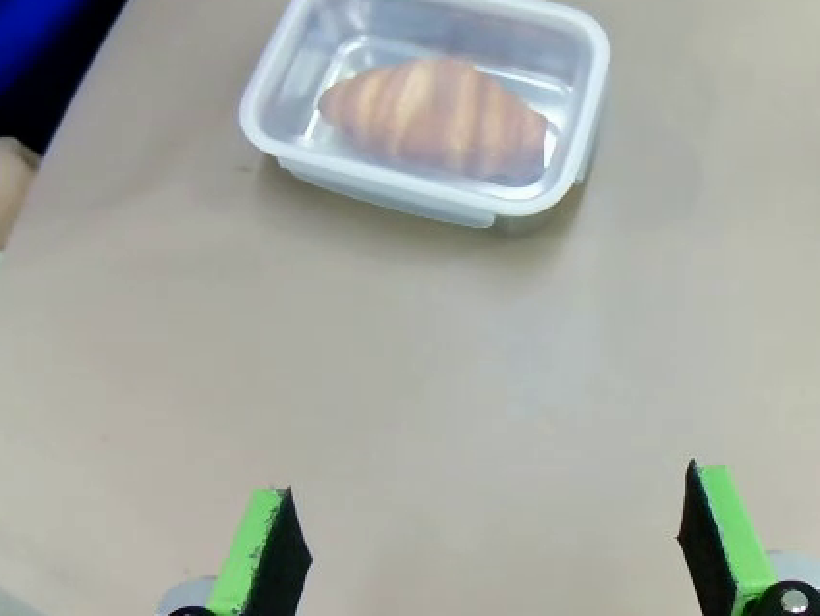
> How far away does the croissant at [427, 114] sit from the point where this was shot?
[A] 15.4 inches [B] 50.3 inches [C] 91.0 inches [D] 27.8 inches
A
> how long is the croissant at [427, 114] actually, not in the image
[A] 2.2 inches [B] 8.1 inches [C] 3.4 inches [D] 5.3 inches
D
